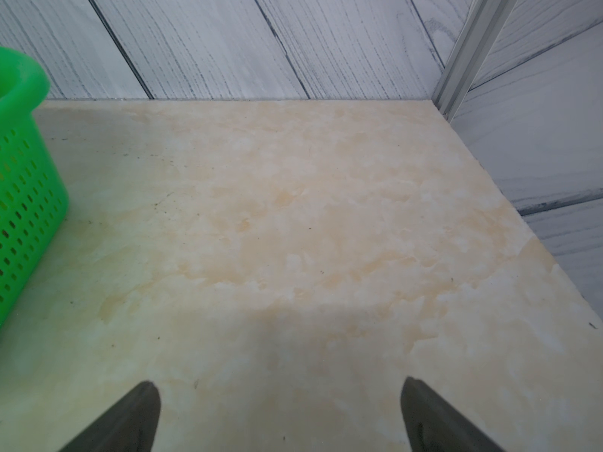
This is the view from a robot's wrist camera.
> is the spot at [140, 93] more distant from the lens than the spot at [300, 429]
Yes.
> is the spot at [108, 104] more distant from the lens than the spot at [16, 109]
Yes.
> is the spot at [76, 343] more distant from the lens than the spot at [486, 153]
No.
> What is the distance between the spot at [17, 145] and the spot at [486, 153], measured point to point? No need to be exact. Tell me briefly.
Close to 47 cm.
> What distance is the spot at [17, 145] from the camera at? No need to be exact. Tell me briefly.
15 cm.
